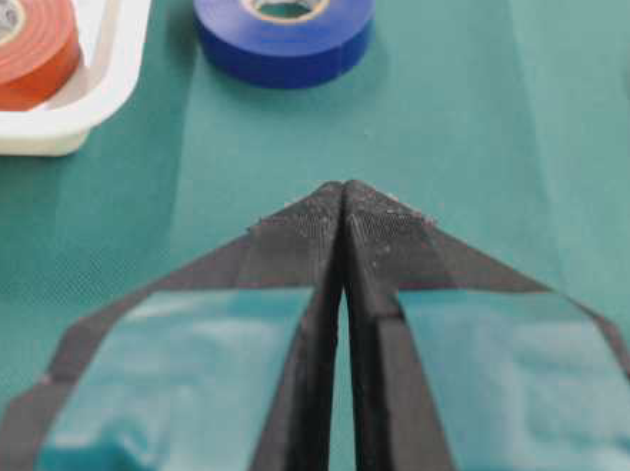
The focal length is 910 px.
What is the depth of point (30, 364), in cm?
28.0
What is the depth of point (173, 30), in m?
0.382
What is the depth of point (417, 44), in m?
0.385
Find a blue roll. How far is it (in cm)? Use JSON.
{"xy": [283, 4], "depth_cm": 39.5}
